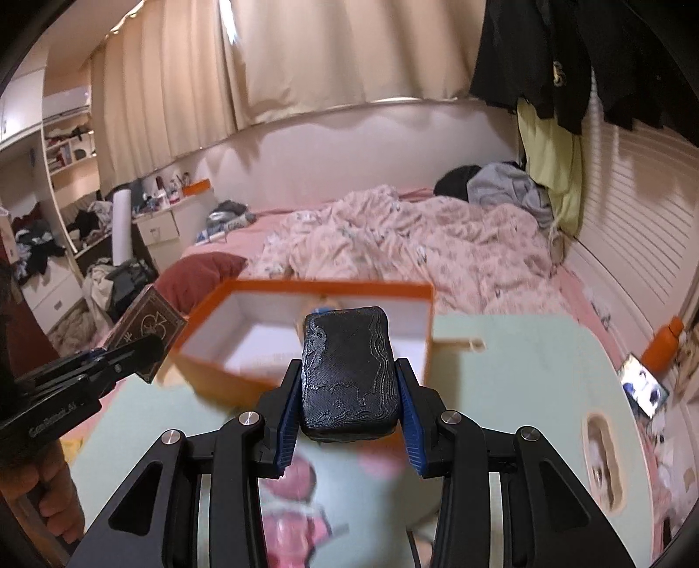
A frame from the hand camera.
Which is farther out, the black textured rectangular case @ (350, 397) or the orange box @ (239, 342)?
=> the orange box
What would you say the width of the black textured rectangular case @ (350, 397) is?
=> approximately 0.038 metres
